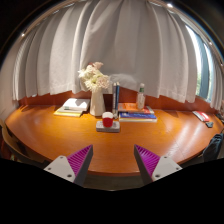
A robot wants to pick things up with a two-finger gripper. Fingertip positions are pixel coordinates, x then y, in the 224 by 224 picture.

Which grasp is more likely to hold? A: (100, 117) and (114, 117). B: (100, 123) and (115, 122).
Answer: A

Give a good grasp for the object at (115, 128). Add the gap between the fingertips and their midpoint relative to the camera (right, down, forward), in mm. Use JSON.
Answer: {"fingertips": [[100, 118], [114, 118]], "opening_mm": 79, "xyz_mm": [-26, 38, 500]}

